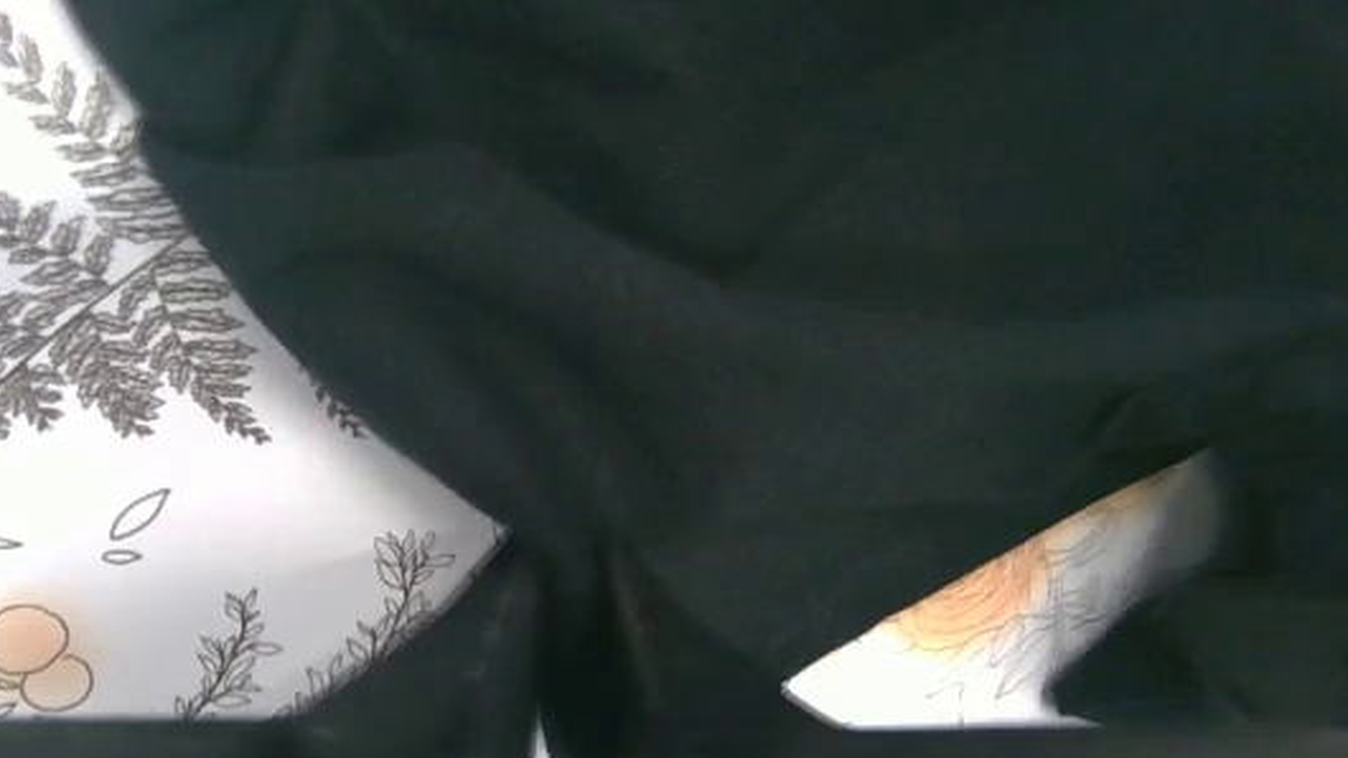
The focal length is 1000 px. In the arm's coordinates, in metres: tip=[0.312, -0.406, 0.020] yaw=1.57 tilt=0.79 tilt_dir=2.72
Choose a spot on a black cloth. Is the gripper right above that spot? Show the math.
Black cloth: at (792, 204)
Going straight down, the gripper lands at: (568, 557)
Error right in the image ≈ 0.039 m
Error up in the image ≈ 0.052 m
Image right, in the arm's axes = (cos(yaw), sin(yaw)) = (cos(1.57), sin(1.57)) = (0.001, 1.000)
Image up, in the arm's axes = (-sin(yaw), cos(yaw)) = (-1.000, 0.001)
Move = error right × image right + error up × image up = 0.039 × (0.001, 1.000) + 0.052 × (-1.000, 0.001) = (-0.052, 0.039) m
New position = tip + move = (0.312, -0.406) + (-0.052, 0.039) = (0.260, -0.367) m
Distance to move = √((-0.052)² + 0.039²) = 0.065 m
Lined up (within 0.02 m)? 0.065 ≥ 0.02, so no
